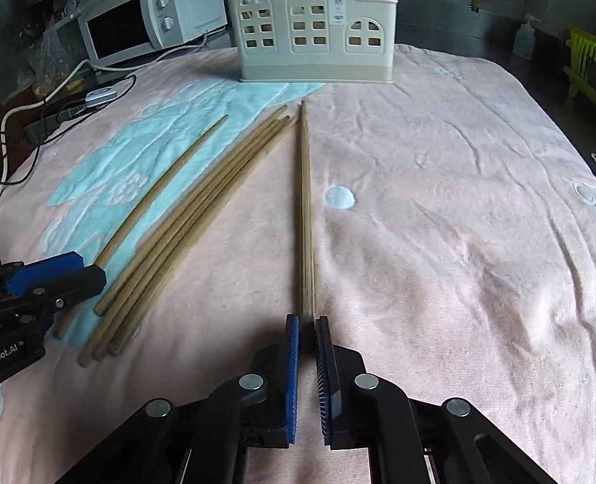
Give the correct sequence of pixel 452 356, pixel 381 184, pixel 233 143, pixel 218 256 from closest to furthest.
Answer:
1. pixel 452 356
2. pixel 218 256
3. pixel 381 184
4. pixel 233 143

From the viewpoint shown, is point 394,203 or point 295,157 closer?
point 394,203

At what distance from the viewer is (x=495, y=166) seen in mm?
198

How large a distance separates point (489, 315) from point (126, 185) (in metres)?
0.278

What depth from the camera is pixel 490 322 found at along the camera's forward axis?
121mm

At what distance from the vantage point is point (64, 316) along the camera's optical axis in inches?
5.71

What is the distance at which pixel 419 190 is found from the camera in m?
0.184

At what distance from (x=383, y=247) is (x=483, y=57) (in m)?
1.107

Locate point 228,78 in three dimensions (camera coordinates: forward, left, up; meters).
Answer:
(0.368, 0.099, 0.230)

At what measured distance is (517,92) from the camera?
319mm

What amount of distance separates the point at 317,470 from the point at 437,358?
0.070 m

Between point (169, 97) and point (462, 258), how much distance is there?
1.294 ft

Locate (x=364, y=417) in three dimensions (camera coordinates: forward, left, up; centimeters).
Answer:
(6.6, -1.7, -4.5)

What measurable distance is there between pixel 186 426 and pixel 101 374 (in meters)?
0.097

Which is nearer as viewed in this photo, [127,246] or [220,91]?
[127,246]

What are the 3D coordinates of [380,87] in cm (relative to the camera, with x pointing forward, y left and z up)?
(30.3, -9.4, 17.9)

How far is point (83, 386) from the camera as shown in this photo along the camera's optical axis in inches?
4.53

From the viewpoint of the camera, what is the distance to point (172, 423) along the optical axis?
0.059 m

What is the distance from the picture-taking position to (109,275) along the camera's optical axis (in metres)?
0.163

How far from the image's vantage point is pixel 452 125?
0.240 meters

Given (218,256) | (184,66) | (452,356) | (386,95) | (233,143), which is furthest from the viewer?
(184,66)

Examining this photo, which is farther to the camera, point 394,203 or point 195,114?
point 195,114

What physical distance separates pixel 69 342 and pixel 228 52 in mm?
556
